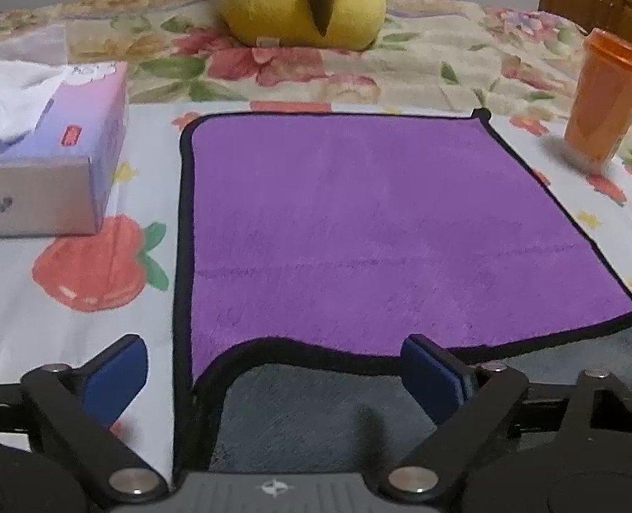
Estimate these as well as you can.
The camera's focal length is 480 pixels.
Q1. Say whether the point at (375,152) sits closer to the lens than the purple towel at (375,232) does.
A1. no

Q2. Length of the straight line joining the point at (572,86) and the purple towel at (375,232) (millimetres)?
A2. ~626mm

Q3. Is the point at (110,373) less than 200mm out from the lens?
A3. yes

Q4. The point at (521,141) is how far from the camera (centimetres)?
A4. ~43.6cm

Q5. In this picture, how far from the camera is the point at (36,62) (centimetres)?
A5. ~27.7cm

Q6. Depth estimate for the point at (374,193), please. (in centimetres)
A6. ~32.0cm

